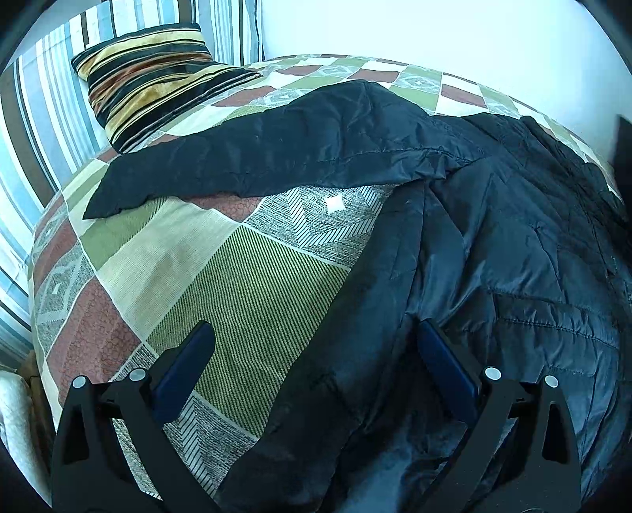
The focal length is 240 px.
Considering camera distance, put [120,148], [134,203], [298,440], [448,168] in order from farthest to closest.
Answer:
[120,148] > [134,203] > [448,168] > [298,440]

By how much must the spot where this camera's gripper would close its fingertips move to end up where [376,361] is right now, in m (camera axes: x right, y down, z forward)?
(0.025, 0.008, -0.041)

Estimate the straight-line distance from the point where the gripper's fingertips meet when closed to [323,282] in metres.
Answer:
0.02

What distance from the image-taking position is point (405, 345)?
0.324ft

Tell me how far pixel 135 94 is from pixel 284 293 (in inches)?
20.61

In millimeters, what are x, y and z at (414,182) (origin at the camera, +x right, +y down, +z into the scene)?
(74, -55, 166)

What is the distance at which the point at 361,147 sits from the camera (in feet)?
0.60

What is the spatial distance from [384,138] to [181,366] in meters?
0.20

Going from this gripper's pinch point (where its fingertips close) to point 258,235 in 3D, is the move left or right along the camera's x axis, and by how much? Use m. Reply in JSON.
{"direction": "left", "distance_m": 0.039}

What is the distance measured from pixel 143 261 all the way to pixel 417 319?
0.616ft

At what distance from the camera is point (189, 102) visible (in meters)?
0.39

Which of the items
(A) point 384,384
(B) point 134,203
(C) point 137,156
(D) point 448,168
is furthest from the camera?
(C) point 137,156

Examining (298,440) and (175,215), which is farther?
(175,215)

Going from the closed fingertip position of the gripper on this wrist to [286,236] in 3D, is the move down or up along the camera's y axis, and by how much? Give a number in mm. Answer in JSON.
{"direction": "up", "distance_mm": 48}

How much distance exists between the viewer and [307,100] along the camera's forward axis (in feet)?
0.75

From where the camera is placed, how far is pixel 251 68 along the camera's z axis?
578 millimetres

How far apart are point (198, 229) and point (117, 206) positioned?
0.12 m

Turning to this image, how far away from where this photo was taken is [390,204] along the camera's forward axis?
151 millimetres

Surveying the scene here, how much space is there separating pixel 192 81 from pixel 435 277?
0.60m

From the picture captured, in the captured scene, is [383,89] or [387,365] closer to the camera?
[387,365]

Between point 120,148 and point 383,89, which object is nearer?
point 383,89

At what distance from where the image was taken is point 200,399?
0.330 feet

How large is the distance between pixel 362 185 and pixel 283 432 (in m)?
0.17

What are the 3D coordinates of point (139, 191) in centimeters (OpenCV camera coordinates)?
(-17.9, -6.6, 19.5)

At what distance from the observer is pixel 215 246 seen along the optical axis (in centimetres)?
16.1

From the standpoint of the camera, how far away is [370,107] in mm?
195

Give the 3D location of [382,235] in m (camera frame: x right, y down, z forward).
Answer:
(0.036, -0.011, 0.127)
